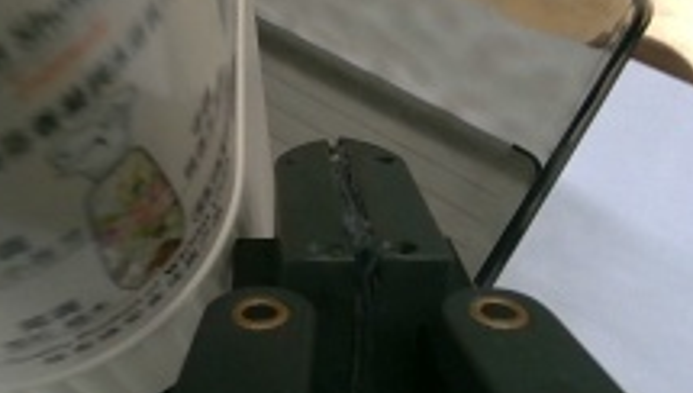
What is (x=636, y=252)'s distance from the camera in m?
0.213

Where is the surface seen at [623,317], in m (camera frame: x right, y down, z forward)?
(0.075, 0.033, 0.204)

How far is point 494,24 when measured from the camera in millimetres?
194

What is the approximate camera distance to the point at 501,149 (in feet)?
0.746

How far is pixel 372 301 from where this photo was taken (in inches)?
3.24

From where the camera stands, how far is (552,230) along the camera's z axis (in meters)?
0.215

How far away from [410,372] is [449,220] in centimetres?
13.6

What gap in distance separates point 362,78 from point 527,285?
0.282ft

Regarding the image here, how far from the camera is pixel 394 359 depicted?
83mm

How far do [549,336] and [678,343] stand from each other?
0.494 feet

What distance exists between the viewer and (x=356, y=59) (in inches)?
9.48

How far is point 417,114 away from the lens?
0.767 feet

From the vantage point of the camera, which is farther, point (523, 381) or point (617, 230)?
point (617, 230)

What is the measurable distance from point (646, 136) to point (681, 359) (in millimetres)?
72

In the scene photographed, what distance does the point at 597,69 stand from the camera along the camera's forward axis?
0.183 metres

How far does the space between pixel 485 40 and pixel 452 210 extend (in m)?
0.052

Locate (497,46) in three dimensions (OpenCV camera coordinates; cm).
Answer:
(4.2, -4.2, 20.0)

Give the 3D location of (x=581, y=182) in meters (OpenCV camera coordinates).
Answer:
(0.071, -0.005, 0.224)
